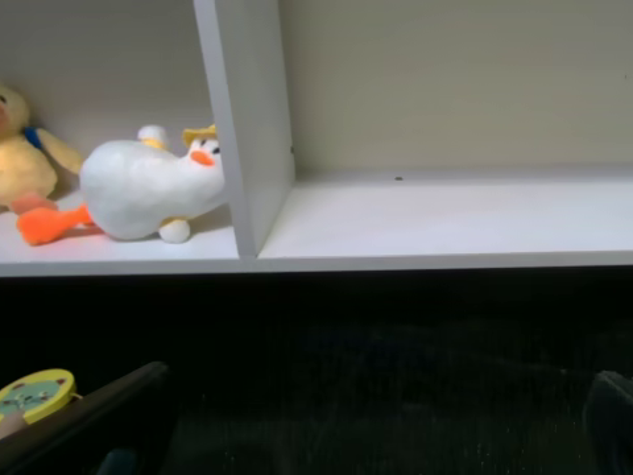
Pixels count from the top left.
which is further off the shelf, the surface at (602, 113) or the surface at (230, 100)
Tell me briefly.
The surface at (230, 100) is higher.
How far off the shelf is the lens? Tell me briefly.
It's 165 millimeters up.
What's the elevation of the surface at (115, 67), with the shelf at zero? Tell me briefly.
Its height is 113 millimeters.
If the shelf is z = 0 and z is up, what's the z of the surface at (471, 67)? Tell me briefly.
It's 102 millimeters up.
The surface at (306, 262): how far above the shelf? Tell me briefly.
Its height is 0 millimeters.
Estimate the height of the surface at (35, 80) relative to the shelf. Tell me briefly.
It's 103 millimeters up.
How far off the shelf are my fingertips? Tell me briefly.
The drop is 89 millimeters.
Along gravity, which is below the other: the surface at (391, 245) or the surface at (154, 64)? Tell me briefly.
The surface at (391, 245) is lower.
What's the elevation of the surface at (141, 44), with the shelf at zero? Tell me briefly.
Its height is 131 millimeters.
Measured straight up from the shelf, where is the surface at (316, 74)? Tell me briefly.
Its height is 99 millimeters.
